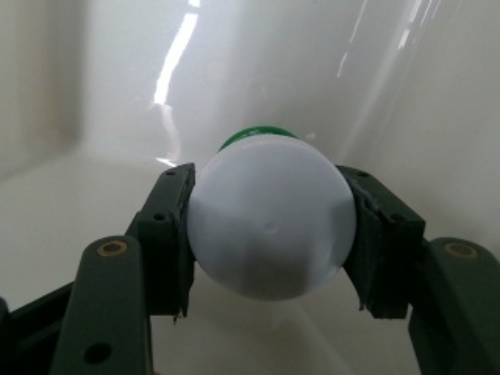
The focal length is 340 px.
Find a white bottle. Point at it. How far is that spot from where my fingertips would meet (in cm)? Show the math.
Where the fingertips would meet: pixel (258, 210), depth ≈ 11.4 cm
White bottle: pixel (272, 211), depth ≈ 8.5 cm
Forward = object depth - fingertip depth = 8.5 - 11.4 = -2.9 cm
Right of the fingertips ≈ 0.1 cm
Down from the fingertips ≈ -0.1 cm
Total distance = √(forward² + right² + down²) = √((-2.9)² + 0.1² + (-0.1)²) = 2.9 cm
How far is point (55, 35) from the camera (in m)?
0.148
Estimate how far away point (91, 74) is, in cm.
15.4
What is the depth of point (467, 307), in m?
0.055
